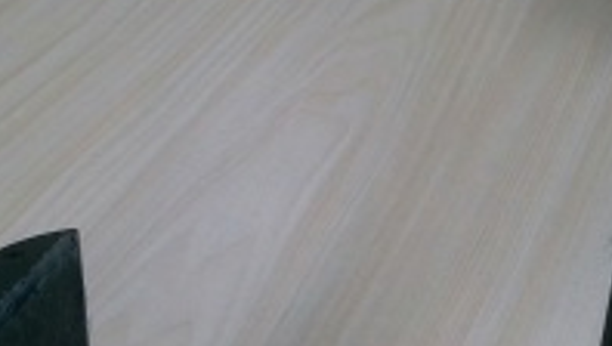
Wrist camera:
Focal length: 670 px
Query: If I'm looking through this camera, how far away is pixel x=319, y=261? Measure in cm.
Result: Around 25.8 cm.
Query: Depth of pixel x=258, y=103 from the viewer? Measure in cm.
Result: Estimated at 30.3 cm.
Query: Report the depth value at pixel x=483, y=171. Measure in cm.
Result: I'd estimate 29.3 cm.
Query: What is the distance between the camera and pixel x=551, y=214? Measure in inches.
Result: Somewhere near 11.1 in.
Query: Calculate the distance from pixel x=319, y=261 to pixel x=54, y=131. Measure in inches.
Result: Around 4.9 in, point to point.
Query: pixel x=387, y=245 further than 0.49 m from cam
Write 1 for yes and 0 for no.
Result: 0
